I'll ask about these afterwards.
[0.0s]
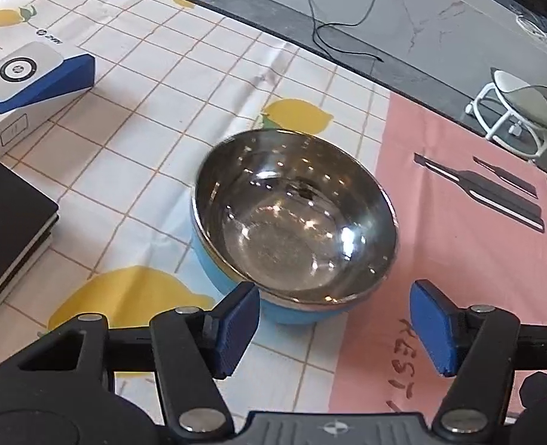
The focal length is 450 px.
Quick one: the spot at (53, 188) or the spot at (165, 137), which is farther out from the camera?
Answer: the spot at (165, 137)
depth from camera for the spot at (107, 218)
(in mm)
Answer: 293 millimeters
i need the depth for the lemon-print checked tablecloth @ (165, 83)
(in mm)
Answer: 390 millimeters
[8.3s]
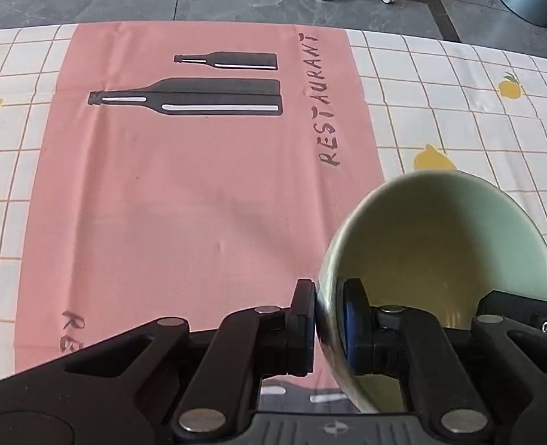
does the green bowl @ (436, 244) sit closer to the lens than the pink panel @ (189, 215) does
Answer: yes
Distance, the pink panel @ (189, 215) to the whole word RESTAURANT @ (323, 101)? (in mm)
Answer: 164 millimeters
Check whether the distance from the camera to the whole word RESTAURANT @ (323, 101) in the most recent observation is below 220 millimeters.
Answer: no
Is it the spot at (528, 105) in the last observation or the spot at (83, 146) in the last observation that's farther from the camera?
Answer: the spot at (528, 105) in the last observation
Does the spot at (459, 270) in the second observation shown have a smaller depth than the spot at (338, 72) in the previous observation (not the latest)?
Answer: yes
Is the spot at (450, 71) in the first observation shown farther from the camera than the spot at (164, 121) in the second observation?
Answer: yes
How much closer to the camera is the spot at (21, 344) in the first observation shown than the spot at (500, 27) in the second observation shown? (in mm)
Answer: 958 millimeters
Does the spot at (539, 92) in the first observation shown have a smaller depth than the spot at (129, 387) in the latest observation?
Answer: no
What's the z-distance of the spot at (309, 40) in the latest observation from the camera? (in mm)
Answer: 435 millimeters
